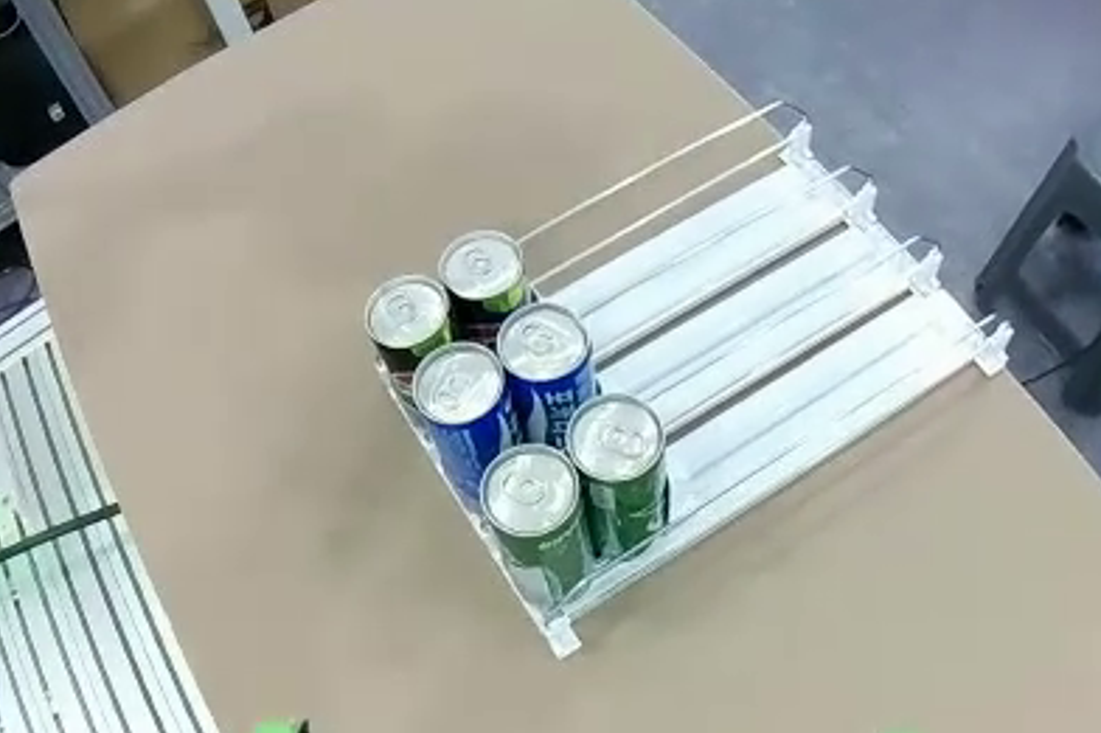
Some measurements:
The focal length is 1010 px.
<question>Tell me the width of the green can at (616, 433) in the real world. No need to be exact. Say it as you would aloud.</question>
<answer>four centimetres</answer>
